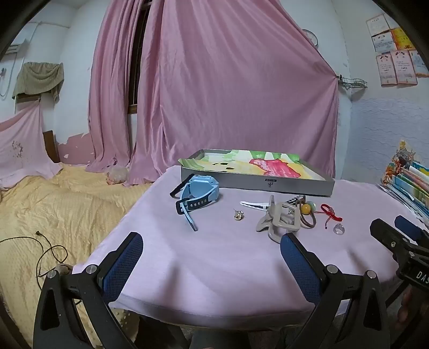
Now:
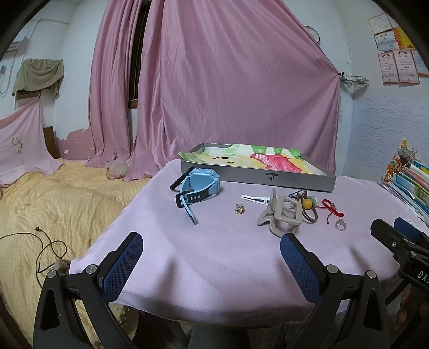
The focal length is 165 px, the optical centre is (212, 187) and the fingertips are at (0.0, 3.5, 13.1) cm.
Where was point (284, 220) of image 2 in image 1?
[283, 226]
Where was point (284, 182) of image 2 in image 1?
[283, 188]
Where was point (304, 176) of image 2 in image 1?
[303, 181]
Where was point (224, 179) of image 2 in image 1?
[223, 185]
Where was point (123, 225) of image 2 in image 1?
[124, 231]
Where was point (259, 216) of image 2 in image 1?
[258, 222]
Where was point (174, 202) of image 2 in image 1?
[175, 209]
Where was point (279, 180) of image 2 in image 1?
[278, 186]
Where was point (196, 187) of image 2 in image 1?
[196, 194]
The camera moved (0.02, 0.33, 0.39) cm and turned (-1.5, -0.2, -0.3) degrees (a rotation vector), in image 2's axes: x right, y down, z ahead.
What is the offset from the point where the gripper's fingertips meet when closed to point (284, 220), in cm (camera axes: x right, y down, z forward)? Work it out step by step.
Match in image 1: (283, 226)
Lens distortion: small
Corrected for the turn = (283, 226) rotated by (1.5, 0.2, 0.3) degrees = (283, 222)
Disparity in y = 222 - 220 = 2 px, too small to triangulate
Depth by eye ≈ 17.4 cm
Right of the camera ≈ 8.3 cm
Down from the camera ≈ 3.8 cm
From the fingertips = (right, down, depth) - fingertips = (8.3, 3.8, 17.4) - (0.0, 3.5, 13.1) = (8.3, 0.3, 4.3) cm
Between the fingers? no
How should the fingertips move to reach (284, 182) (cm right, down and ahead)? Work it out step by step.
Match in image 1: (283, 188)
Lens distortion: small
Corrected for the turn = (283, 188) rotated by (1.5, 0.2, 0.3) degrees = (284, 184)
Disparity in y = 184 - 182 = 2 px, too small to triangulate
Depth by eye ≈ 30.9 cm
Right of the camera ≈ 14.6 cm
Down from the camera ≈ -0.9 cm
From the fingertips = (right, down, depth) - fingertips = (14.6, -0.9, 30.9) - (0.0, 3.5, 13.1) = (14.6, -4.4, 17.8) cm
Between the fingers? no
